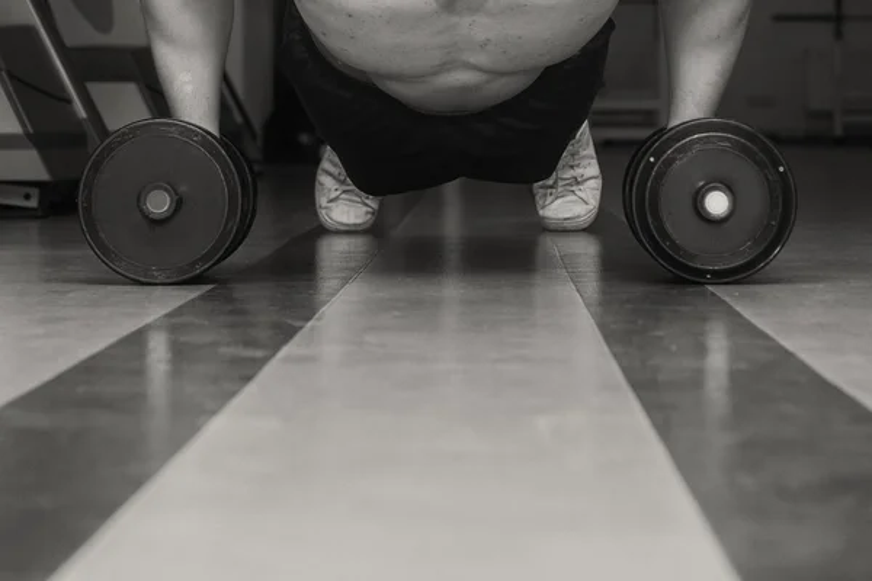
**Question:** How far off is the barbell weight plate located at 693,177 from whoever took this picture? (Unit: meters)
**Answer:** 2.79

**Question:** What distance is the white sneaker located at 571,188 from the camera at? (Unit: meters)
**Answer:** 3.65

**Question:** the dumbbell located at 166,201 or the shoe sole located at 570,222 nearer to camera
**Answer:** dumbbell

**Question:** Tell me if the spot at 429,163 is nearer to the camera than 7 meters. Yes or no?
**Answer:** yes

